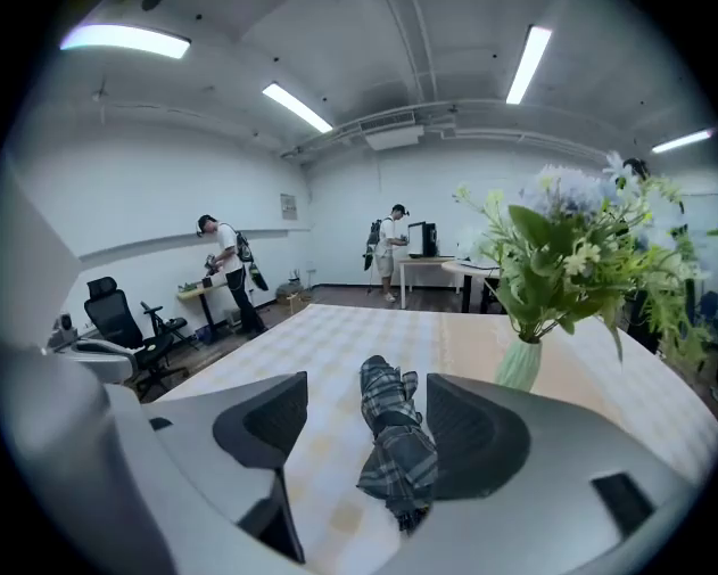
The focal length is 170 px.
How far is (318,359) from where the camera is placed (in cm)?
43.0

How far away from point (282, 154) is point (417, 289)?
477.2 cm

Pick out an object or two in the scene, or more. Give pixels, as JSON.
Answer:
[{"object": "umbrella", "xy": [395, 448]}]

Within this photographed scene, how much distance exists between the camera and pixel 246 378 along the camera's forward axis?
1.118 feet

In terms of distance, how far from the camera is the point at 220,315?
2546mm

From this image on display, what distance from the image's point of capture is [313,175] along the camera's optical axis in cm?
446.0

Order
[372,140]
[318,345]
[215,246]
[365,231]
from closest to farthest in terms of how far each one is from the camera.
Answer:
[318,345] → [215,246] → [372,140] → [365,231]

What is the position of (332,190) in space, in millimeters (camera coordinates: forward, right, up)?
(4369, -726, 2675)

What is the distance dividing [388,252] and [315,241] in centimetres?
268.9

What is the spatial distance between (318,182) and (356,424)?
17.931 ft

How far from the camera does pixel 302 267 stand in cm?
471.7

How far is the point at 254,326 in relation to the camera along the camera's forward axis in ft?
7.497

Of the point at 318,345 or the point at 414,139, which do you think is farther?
the point at 414,139

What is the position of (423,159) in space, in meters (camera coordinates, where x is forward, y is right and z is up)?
(3.323, 1.490, 2.969)

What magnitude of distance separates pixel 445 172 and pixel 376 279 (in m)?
3.119

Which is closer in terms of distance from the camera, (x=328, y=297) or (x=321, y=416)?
(x=321, y=416)

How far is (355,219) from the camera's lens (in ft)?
14.232

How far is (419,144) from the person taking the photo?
3.234 meters
